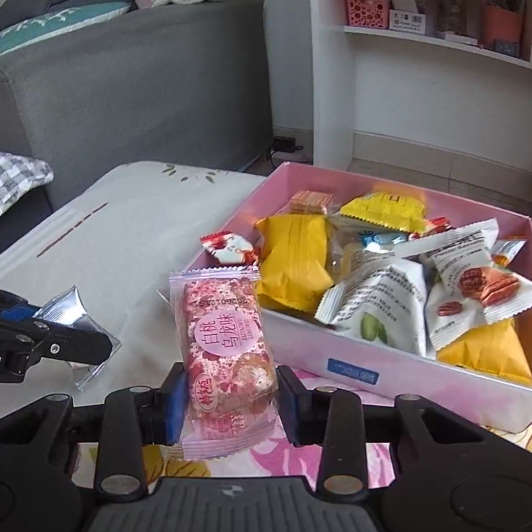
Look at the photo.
Query: which direction does the pink box at <382, 369> need to be dragged to reach the yellow packet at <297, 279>, right or left?
Result: Left.
Query: Is the yellow packet too wide to fit in the gripper, which opens to 4 inches? (yes/no)
Result: No.
Query: Image-space vertical direction needed to move the yellow packet onto the pink box at <382, 369>: up or down?
Result: Down.
